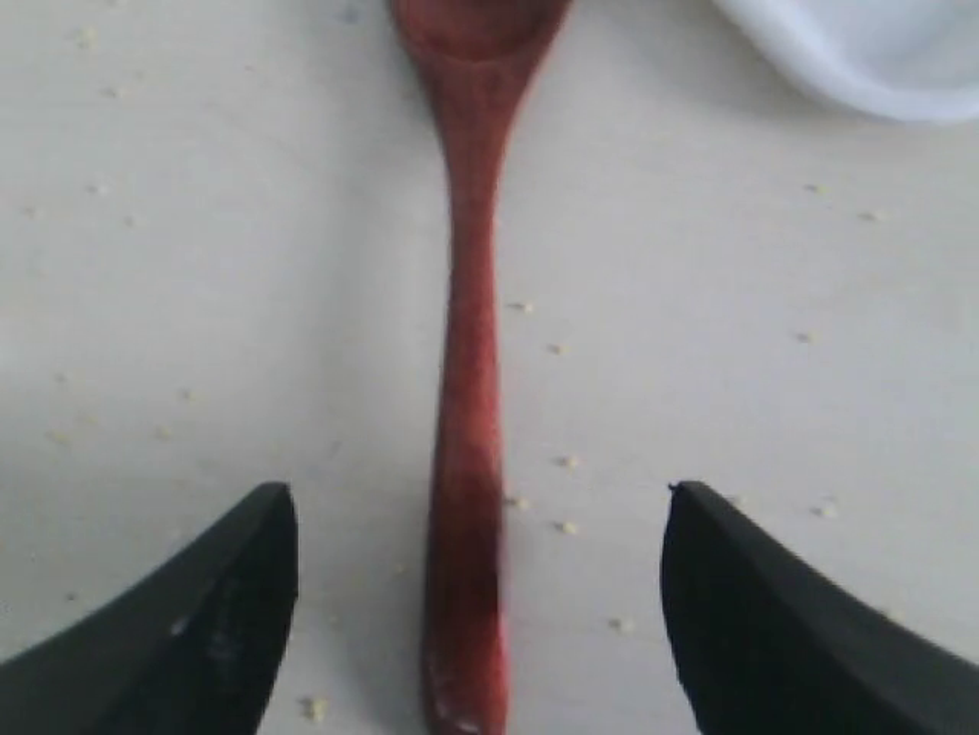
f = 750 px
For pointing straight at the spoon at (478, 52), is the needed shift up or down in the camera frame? up
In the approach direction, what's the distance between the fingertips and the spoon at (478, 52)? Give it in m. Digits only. 0.064
